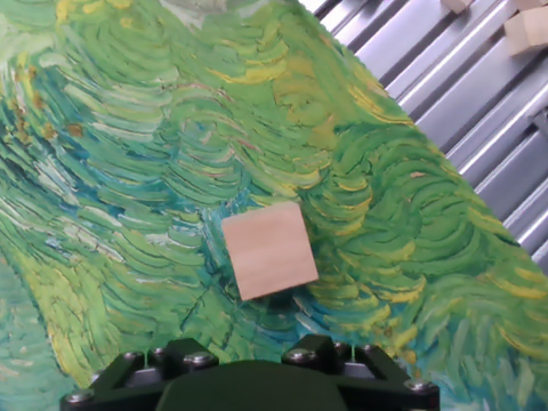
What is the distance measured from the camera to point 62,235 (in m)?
0.425

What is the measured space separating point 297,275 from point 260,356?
0.323 ft

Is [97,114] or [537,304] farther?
[537,304]

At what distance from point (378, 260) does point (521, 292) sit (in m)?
0.130

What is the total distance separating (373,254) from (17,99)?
1.069ft

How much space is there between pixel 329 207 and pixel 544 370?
9.40 inches

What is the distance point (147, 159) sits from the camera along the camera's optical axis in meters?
0.431

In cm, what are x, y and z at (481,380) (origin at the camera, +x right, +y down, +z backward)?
(18.0, 15.3, -45.9)

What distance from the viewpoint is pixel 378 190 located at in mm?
449

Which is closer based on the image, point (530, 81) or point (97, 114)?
point (97, 114)

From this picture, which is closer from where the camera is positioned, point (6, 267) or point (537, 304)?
point (6, 267)

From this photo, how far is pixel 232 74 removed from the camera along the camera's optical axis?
43.6 cm

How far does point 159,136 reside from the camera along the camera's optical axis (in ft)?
1.414

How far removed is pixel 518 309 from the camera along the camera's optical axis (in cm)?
46.1

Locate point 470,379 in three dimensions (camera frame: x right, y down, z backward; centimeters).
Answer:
(17.1, 15.2, -45.8)

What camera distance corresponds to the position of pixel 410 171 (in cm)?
45.2

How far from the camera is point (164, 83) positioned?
43.0 centimetres

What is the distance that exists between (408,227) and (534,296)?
128mm

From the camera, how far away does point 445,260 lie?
1.495 ft

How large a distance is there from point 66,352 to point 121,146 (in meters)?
0.177

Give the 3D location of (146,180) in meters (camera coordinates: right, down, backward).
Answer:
(-0.107, -0.021, -0.430)
